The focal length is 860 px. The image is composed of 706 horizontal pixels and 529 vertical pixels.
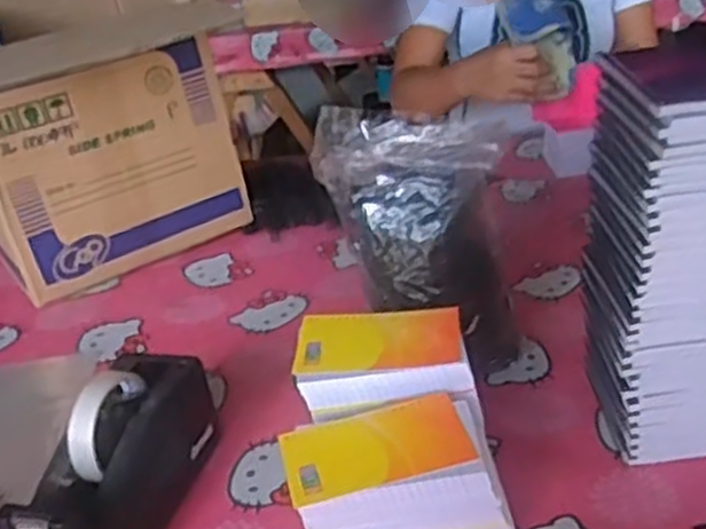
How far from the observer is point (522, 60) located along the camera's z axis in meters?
1.127

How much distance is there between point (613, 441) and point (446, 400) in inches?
7.09

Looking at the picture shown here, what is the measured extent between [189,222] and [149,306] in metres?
0.140

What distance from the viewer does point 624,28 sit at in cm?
142.3

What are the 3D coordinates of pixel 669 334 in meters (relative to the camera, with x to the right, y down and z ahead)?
(0.244, 0.054, 0.639)

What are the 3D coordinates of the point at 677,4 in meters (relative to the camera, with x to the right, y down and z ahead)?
(0.899, -0.725, 2.308)

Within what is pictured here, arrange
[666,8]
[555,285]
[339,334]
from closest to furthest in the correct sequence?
1. [339,334]
2. [555,285]
3. [666,8]

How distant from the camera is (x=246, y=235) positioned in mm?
1165

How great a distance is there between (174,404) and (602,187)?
0.389 meters

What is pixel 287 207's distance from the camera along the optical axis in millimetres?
1174

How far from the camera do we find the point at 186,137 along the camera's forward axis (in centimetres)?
108.2

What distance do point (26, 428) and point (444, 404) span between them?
43.3 centimetres

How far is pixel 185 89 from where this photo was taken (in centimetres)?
106.0

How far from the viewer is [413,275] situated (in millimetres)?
733

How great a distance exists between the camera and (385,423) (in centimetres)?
63.9

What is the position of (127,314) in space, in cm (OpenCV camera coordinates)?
(-25.8, 5.8, 103.0)

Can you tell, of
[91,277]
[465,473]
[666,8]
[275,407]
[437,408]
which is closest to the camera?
[465,473]

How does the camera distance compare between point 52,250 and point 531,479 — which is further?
point 52,250

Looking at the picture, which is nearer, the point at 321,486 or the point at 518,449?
the point at 321,486

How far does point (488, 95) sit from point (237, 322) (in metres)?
0.507

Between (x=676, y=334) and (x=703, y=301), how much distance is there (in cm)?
3.3

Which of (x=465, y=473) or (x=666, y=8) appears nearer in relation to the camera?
(x=465, y=473)

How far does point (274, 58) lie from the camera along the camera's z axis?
2294mm
